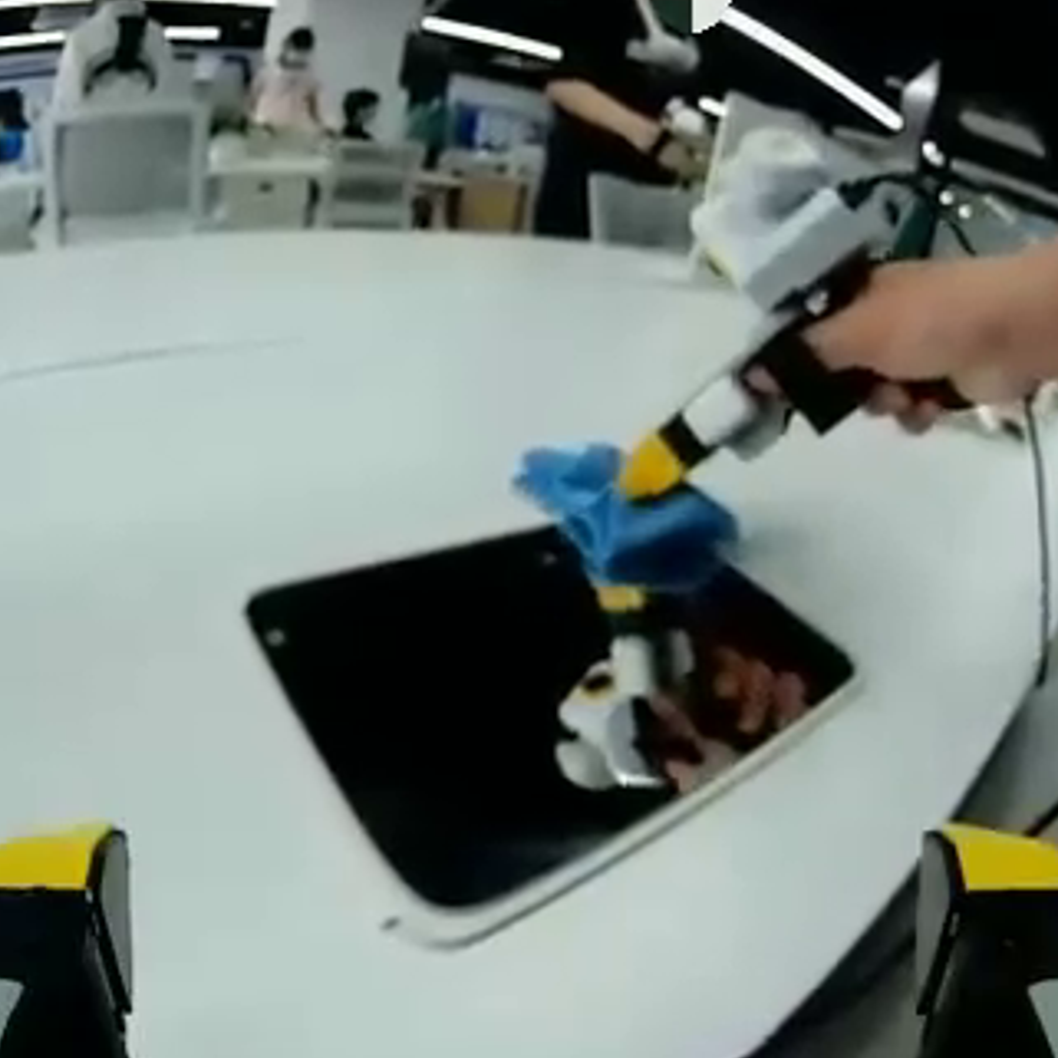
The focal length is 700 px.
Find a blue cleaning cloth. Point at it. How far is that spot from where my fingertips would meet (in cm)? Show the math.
Where the fingertips would meet: at (491, 798), depth ≈ 12.4 cm
Blue cleaning cloth: at (660, 545), depth ≈ 34.2 cm
Forward = object depth - fingertip depth = 34.2 - 12.4 = 21.8 cm
Right of the fingertips ≈ 8.0 cm
Down from the fingertips ≈ -4.2 cm
Total distance = √(forward² + right² + down²) = √(21.8² + 8.0² + (-4.2)²) = 23.6 cm
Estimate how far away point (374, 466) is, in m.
0.395
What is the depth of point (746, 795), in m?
0.229
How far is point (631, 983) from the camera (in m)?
0.162
